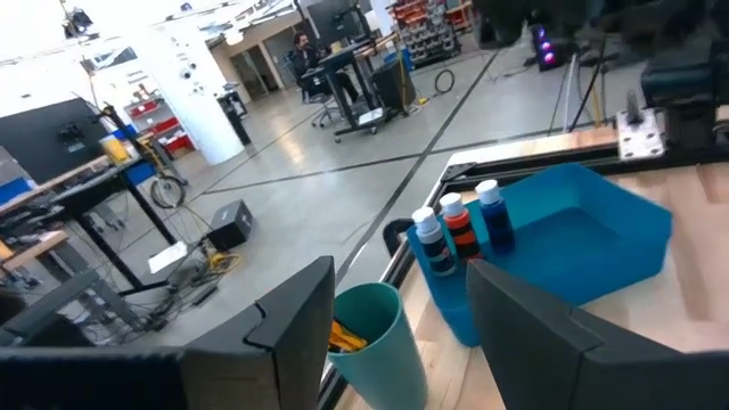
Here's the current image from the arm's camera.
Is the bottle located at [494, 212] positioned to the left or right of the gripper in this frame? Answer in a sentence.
Pretty sure it's right.

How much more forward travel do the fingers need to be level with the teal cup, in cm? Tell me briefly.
14.8 centimeters ahead.

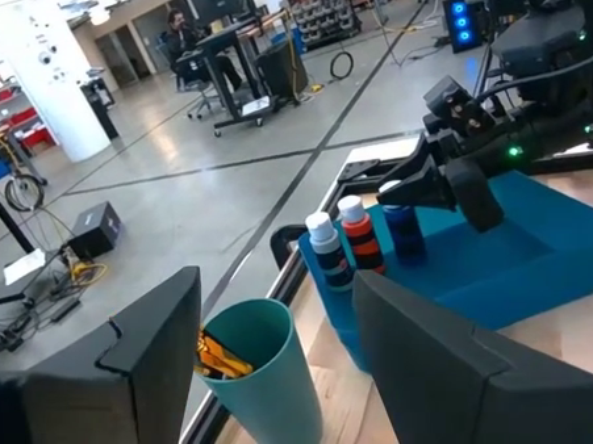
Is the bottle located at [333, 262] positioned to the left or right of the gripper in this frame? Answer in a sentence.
Pretty sure it's right.

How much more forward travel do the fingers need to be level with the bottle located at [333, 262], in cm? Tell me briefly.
34.3 centimeters ahead.

